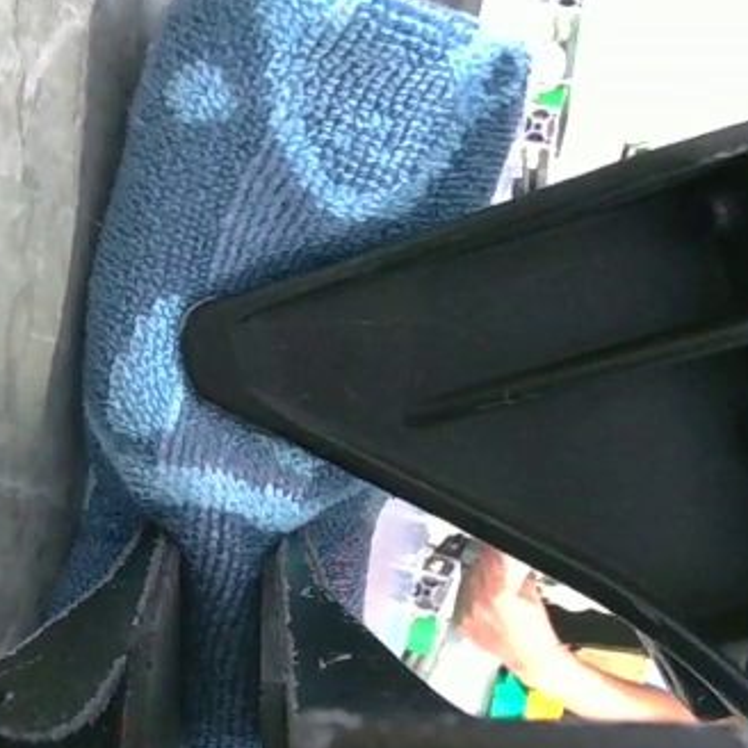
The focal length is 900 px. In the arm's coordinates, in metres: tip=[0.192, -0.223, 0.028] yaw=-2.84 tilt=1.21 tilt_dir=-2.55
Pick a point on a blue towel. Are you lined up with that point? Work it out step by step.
Blue towel: pixel (320, 122)
Going straight down, the gripper lands at: (232, 536)
Gap right in the picture ≈ 0.000 m
Gap up in the picture ≈ 0.069 m
Picture right, in the arm's axes = (cos(yaw), sin(yaw)) = (cos(-2.84), sin(-2.84)) = (-0.955, -0.297)
Picture up, in the arm's axes = (-sin(yaw), cos(yaw)) = (0.297, -0.955)
Move = gap right × picture right + gap up × picture up = 0.000 × (-0.955, -0.297) + 0.069 × (0.297, -0.955) = (0.020, -0.066) m
New position = tip + move = (0.192, -0.223) + (0.020, -0.066) = (0.212, -0.289) m
Distance to move = √(0.020² + (-0.066)²) = 0.069 m
Lined up (within 0.02 m)? 0.069 ≥ 0.02, so no
